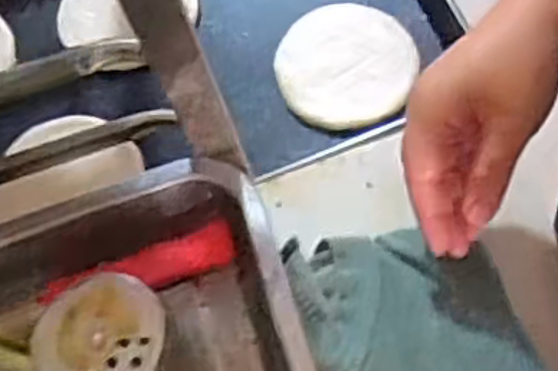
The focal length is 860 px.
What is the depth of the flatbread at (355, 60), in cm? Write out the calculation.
Edge pixels: (273, 68), (420, 68)
Physical size ~ 12.4 cm
Size in the image = 420 - 273 = 147 px
Depth = focal length * physical size / size in the image = 860 * 12.4 / 147 = 72.5 cm
